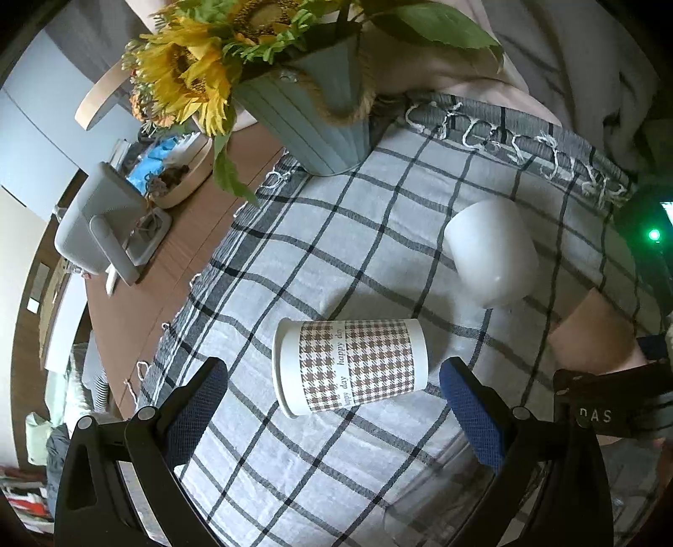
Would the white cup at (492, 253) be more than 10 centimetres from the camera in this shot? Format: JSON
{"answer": true}
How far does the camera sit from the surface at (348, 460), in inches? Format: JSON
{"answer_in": 6.8}
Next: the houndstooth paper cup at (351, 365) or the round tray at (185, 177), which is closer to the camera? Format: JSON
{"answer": "houndstooth paper cup"}
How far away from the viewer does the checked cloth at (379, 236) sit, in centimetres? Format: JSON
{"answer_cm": 24.2}
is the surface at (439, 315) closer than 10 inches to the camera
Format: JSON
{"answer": true}
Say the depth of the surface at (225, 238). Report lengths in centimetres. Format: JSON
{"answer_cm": 31.1}
